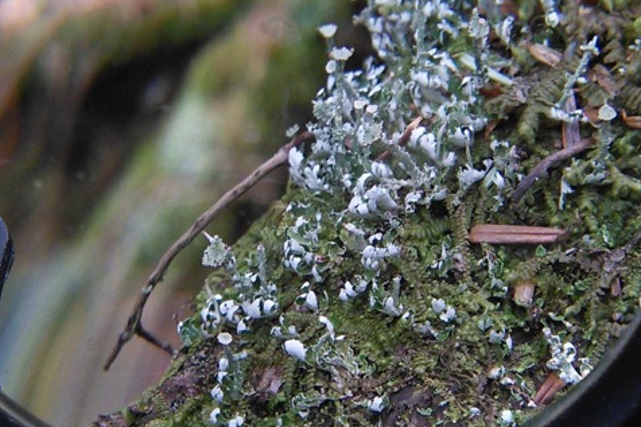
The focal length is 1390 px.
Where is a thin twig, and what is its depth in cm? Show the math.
Location: (186, 240)
Endpoints: (103, 371), (299, 134)
Size in pixels = sqrt((299 - 103)^2 + (371 - 134)^2) = 308 px
Actual size ≈ 4.0 cm
Depth = focal length * actual size / size in pixels = 1390 * 4.0 / 308 = 18.1 cm
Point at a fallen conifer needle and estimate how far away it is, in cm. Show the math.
Location: (516, 233)
Endpoints: (469, 232), (564, 233)
Size in pixels = sqrt((564 - 469)^2 + (233 - 232)^2) = 95 px
Actual size ≈ 1.1 cm
Depth = focal length * actual size / size in pixels = 1390 * 1.1 / 95 = 16.1 cm
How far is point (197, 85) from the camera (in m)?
0.201
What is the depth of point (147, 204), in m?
0.191
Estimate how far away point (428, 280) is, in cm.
16.4
